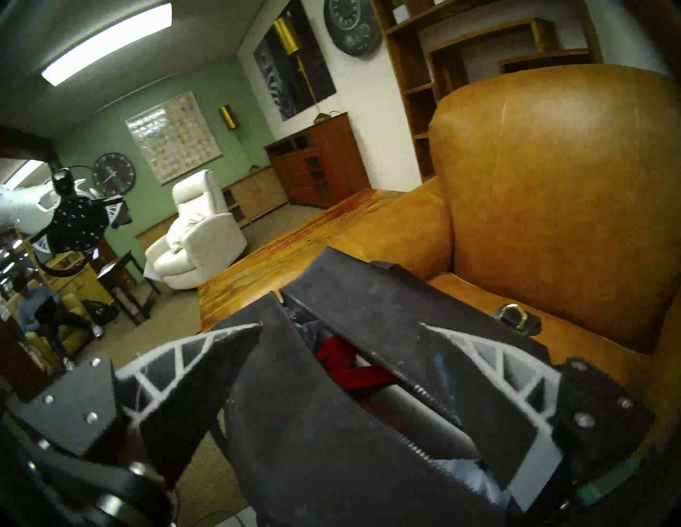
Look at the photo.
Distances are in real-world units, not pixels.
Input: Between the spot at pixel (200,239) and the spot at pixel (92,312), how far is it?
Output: Somewhere around 2.113 metres.
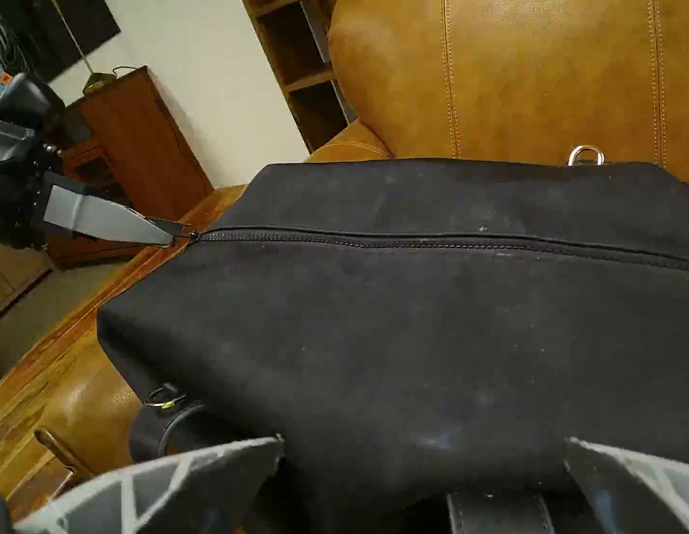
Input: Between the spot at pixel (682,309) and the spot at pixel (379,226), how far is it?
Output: Somewhere around 0.155 metres.
